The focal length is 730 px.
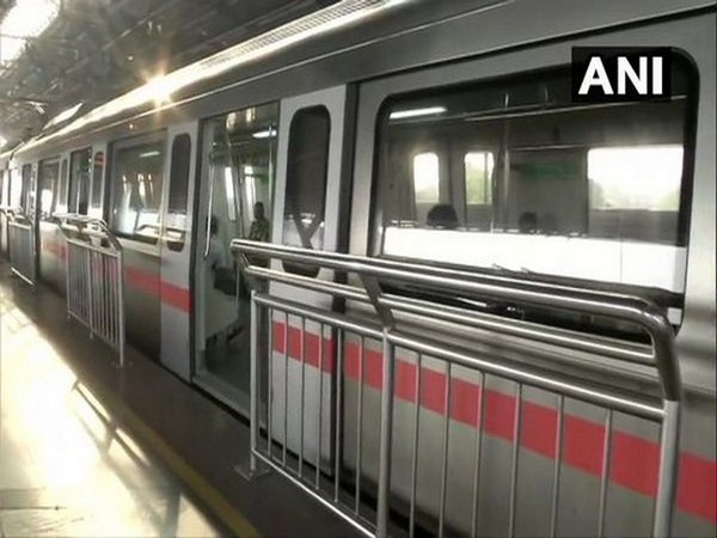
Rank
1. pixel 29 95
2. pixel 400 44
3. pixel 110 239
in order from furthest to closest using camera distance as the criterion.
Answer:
1. pixel 29 95
2. pixel 110 239
3. pixel 400 44

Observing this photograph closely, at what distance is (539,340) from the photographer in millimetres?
2068

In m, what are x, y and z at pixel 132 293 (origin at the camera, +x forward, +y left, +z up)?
(6.51, 2.02, -0.22)

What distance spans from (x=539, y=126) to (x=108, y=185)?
595 cm

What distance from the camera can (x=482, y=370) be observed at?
2.28 meters

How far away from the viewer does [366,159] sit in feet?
10.4

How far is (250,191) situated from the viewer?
4.70 m

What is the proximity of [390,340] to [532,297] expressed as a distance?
2.63 feet

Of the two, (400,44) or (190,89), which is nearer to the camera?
(400,44)

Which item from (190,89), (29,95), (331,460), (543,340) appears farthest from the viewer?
(29,95)

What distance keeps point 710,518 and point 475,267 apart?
3.70 ft

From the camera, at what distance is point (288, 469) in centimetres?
337

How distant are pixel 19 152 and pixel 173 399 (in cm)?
1040

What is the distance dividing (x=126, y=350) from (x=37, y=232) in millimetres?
5758

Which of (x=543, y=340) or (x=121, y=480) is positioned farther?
(x=121, y=480)

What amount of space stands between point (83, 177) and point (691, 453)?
8.27 metres

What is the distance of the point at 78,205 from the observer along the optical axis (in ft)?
29.3

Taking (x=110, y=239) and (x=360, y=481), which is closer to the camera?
(x=360, y=481)

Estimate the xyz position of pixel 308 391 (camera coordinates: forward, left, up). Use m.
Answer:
(3.60, 0.24, -0.60)

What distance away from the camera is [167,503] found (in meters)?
3.40

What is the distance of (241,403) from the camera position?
15.5 feet

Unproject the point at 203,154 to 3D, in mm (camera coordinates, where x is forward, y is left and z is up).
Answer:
(5004, 1059, 781)

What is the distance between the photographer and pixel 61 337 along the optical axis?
7.28 m
